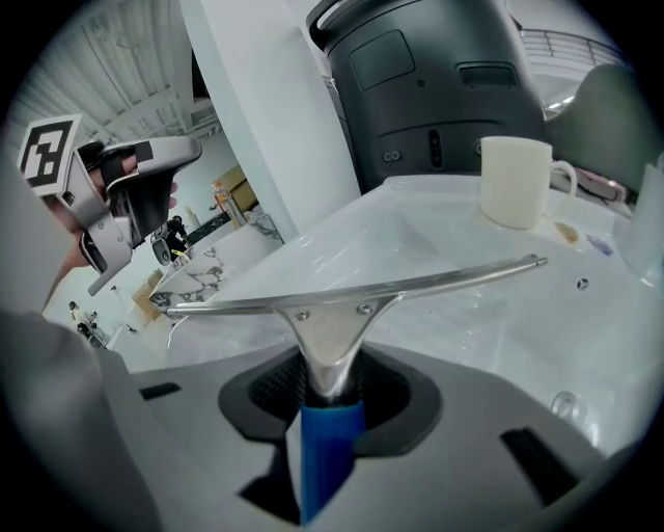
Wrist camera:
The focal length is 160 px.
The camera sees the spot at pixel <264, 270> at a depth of 19.8 centimetres.
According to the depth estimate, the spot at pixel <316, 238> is 23.1 centimetres from the camera.
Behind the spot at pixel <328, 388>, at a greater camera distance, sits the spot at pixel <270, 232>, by 39.8 centimetres.
